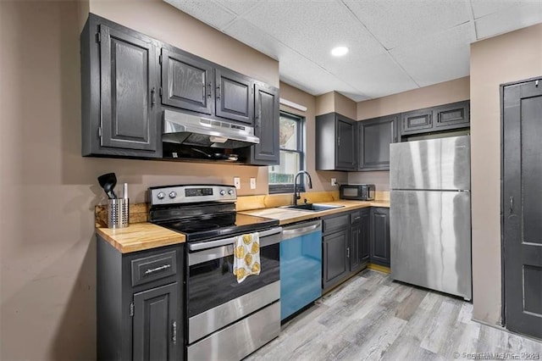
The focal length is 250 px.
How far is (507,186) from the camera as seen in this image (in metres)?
2.10

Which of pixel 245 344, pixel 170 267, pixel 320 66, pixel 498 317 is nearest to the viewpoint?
pixel 170 267

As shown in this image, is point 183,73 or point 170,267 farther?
point 183,73

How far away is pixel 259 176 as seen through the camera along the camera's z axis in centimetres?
279

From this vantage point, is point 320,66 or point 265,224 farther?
point 320,66

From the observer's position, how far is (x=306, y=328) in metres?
2.13

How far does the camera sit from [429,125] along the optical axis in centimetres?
337

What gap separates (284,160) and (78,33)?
239 centimetres

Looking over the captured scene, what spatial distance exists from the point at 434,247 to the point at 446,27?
217 cm

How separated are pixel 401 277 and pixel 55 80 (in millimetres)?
3720

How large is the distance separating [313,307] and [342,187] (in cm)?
205

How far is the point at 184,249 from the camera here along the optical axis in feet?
4.77

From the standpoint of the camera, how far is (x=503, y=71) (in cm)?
213

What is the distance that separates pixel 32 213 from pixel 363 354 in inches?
93.1

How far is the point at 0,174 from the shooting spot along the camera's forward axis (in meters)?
1.41

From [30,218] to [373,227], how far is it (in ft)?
11.3

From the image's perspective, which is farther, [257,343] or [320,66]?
[320,66]

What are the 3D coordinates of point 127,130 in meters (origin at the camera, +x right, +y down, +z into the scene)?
(-0.91, -0.32, 1.60)

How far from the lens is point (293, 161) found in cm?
354

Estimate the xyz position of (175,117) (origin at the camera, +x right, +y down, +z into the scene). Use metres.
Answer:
(-0.67, -0.44, 1.76)

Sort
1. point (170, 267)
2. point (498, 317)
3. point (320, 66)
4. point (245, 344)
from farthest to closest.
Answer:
1. point (320, 66)
2. point (498, 317)
3. point (245, 344)
4. point (170, 267)

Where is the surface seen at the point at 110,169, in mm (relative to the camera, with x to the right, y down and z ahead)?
(-1115, -74, 1741)

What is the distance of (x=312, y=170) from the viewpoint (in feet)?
12.1
